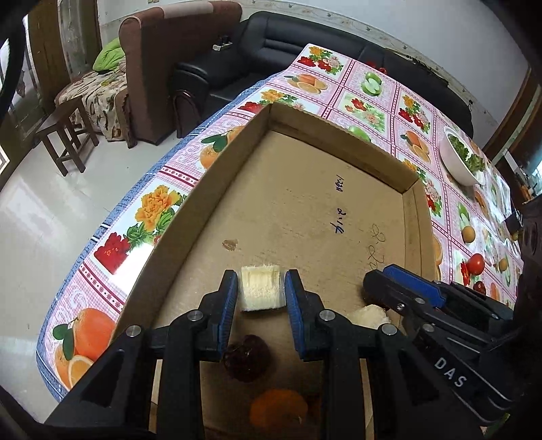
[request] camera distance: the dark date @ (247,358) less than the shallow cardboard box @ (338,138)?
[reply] yes
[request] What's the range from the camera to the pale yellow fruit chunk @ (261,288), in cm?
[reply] 11.4
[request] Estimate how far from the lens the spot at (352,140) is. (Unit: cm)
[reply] 20.6
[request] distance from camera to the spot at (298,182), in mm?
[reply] 198
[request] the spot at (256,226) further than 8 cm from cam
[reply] yes
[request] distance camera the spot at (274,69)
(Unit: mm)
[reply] 1098
